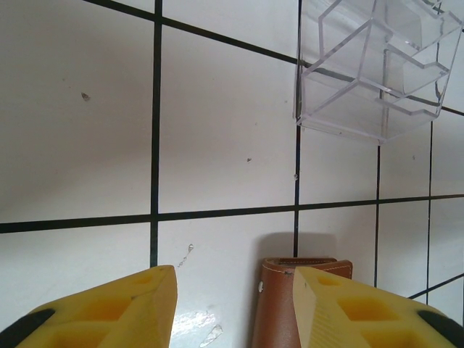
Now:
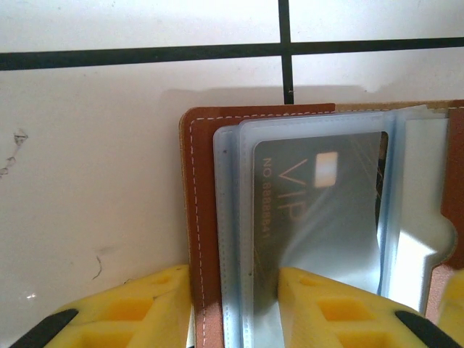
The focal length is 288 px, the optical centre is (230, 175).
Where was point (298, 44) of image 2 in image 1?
[301, 205]
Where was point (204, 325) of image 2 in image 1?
out of view
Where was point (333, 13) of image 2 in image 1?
[317, 191]
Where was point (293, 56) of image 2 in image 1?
[299, 211]
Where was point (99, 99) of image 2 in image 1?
[221, 232]
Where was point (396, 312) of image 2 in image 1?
on the gripper
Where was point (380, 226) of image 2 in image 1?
hidden
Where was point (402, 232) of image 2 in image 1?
hidden
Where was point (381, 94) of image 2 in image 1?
[337, 229]
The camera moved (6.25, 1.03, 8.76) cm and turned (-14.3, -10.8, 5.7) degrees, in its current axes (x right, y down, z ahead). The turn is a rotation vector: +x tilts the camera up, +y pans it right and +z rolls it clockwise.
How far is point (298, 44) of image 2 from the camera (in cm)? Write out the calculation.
In image 1: (301, 205)
Lens distortion: small
Corrected for the turn = (301, 205) rotated by (14.3, 10.8, -5.7) degrees = (362, 121)
Disparity in y = 121 - 44 = 77 px
Pixels from centre = 121 - 175 = -54 px
Depth = (focal length * move down - pixels from centre * move ahead) / disparity = (288 * 1.03 - (-54) * 8.76) / 77 = (296.64 - (-473.04)) / 77 = 769.68 / 77 = 10.0 cm
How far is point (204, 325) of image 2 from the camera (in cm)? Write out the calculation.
In image 1: out of view, so can't triangulate
Depth by eye: about 9.2 cm
